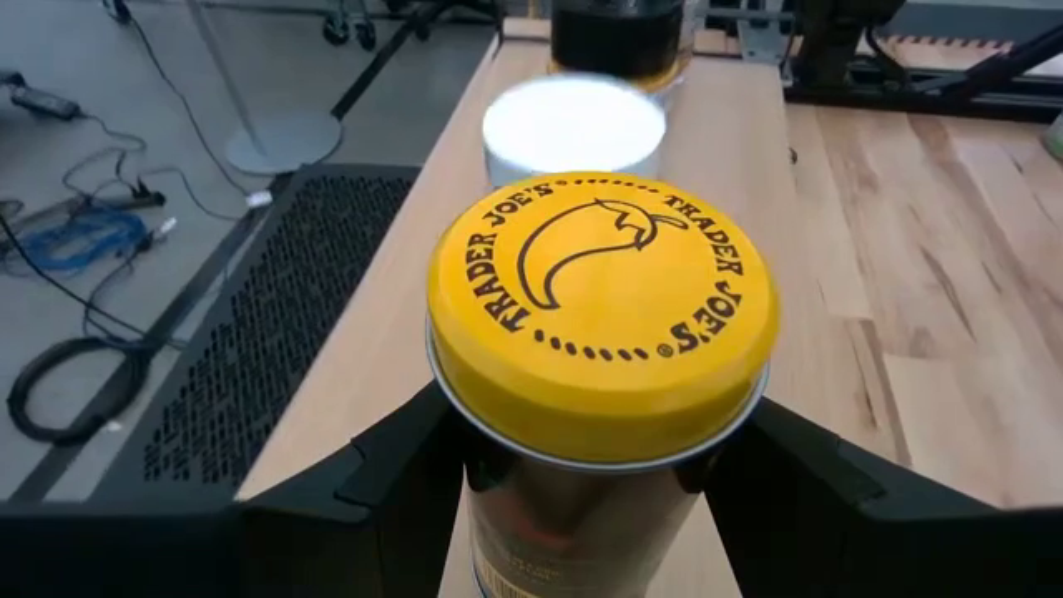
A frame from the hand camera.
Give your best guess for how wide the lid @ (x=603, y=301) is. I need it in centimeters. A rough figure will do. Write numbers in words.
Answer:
Four centimetres.
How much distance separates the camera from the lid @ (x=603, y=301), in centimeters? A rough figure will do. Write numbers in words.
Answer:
Seven centimetres.
